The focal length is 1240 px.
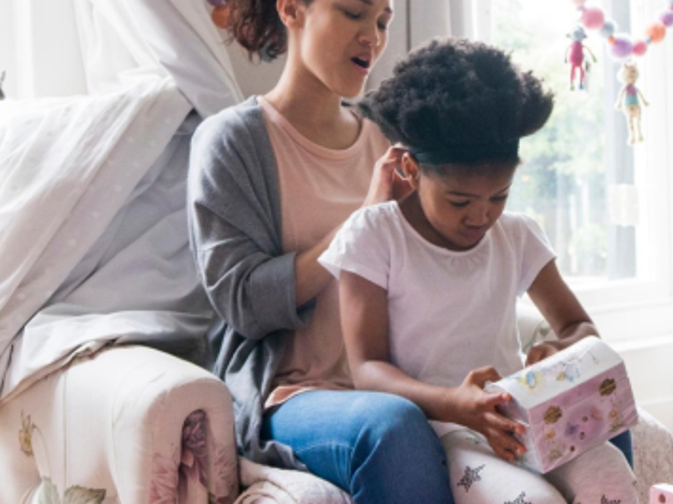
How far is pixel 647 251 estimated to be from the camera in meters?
3.00

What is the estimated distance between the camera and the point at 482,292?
1.62 metres

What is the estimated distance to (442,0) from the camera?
2278 mm

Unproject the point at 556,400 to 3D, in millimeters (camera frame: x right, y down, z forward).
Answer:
(246, 167, 1376)

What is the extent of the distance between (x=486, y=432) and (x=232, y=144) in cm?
60

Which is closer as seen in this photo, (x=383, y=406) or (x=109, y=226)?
(x=383, y=406)

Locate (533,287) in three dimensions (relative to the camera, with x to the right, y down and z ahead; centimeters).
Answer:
(27, 5, 170)

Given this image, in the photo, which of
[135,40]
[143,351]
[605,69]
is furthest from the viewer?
[605,69]

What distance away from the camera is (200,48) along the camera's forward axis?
2062 mm

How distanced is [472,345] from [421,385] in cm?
14

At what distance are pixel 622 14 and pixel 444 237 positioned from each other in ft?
5.00

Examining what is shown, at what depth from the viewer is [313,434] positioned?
1508 mm

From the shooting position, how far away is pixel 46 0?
2261 millimetres

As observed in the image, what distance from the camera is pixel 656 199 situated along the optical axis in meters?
2.97

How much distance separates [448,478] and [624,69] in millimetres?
1312

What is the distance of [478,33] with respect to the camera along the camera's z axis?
252 centimetres

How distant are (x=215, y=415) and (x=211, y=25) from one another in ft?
2.75

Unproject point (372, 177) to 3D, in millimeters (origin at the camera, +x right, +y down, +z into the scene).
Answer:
(53, -109, 1798)

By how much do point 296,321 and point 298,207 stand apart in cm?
19

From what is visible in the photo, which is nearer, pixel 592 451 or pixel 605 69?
pixel 592 451

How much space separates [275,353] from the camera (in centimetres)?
173

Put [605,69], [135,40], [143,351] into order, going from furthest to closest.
[605,69] > [135,40] > [143,351]

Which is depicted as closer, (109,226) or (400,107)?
(400,107)
